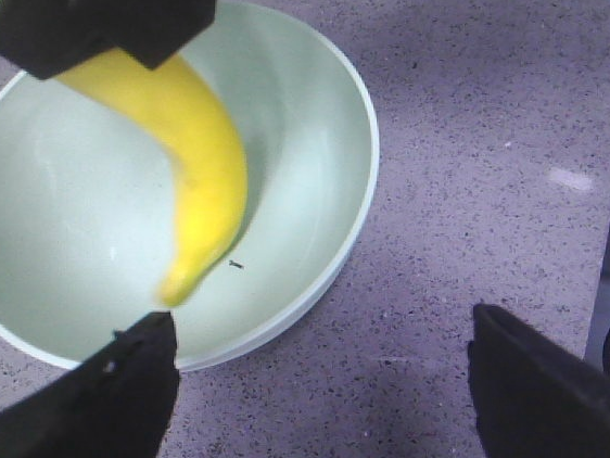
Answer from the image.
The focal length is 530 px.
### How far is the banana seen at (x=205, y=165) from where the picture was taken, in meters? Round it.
0.26

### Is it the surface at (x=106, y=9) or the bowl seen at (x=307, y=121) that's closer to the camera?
surface at (x=106, y=9)

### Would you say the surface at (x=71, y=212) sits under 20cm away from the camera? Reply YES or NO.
NO.

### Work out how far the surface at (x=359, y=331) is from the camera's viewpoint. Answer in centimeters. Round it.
29

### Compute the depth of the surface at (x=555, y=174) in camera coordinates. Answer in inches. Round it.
13

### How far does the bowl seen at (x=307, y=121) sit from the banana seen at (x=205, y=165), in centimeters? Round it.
7

